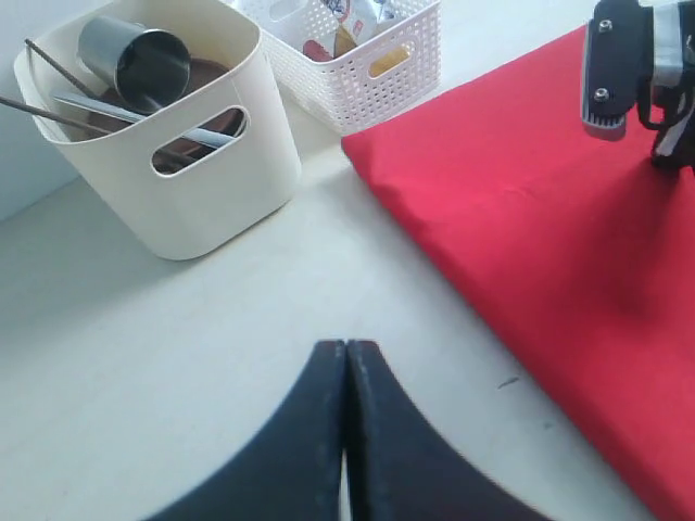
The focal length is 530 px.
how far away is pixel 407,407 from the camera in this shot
8.8 centimeters
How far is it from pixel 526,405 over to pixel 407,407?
25.6 centimeters
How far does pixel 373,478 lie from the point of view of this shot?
6.8 centimeters
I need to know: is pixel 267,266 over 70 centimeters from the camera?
no
